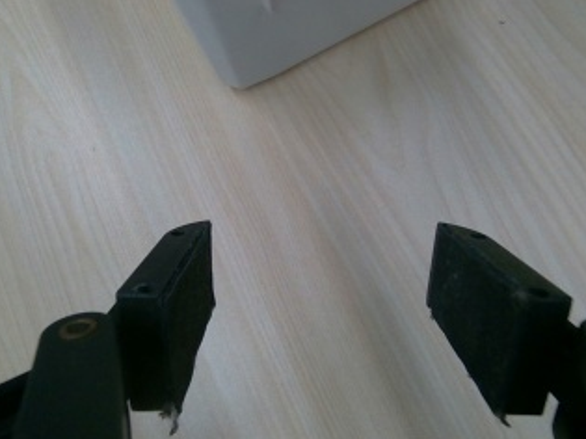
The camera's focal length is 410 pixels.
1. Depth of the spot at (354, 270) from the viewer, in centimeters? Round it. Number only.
21
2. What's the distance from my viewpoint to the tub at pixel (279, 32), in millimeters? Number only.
192
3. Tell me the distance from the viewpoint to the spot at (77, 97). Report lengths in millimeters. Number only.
221
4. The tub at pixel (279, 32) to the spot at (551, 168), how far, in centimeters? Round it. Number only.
15
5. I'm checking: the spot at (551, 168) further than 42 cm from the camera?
nope
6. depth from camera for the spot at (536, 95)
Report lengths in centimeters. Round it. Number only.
21
